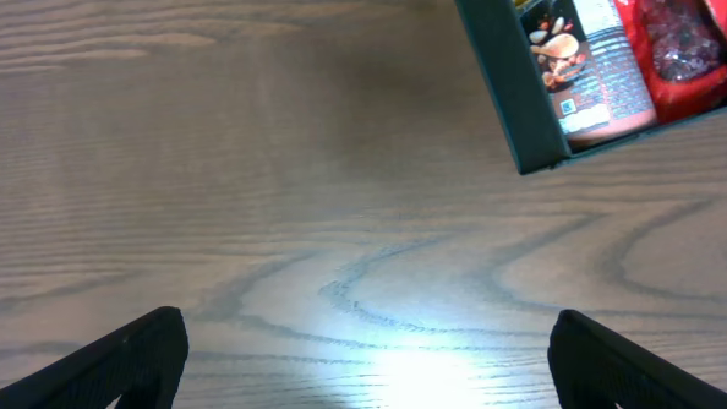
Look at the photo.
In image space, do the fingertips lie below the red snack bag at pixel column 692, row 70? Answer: Yes.
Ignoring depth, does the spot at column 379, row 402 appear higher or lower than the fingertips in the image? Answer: The spot at column 379, row 402 is lower in the image.
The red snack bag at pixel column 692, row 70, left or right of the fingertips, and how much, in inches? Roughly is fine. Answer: Just about 8 in to the right.
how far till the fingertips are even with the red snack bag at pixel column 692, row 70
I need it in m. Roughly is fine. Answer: 0.19 m forward.
